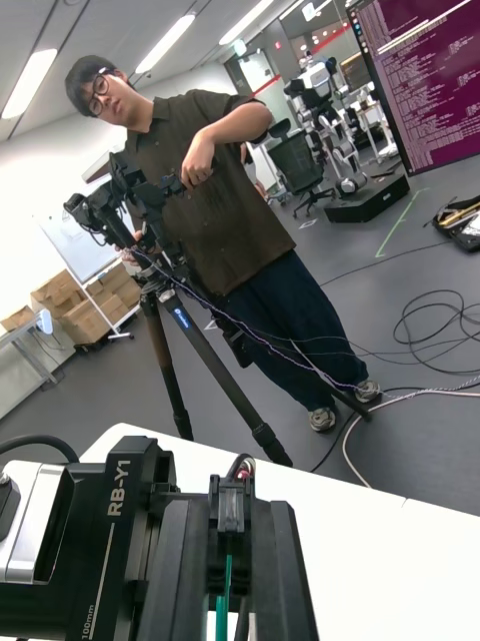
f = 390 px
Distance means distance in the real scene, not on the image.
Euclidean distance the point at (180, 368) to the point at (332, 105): 9.6 ft.
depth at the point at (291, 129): 15.1 ft.
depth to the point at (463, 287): 6.9 ft.
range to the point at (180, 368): 10.4 ft.
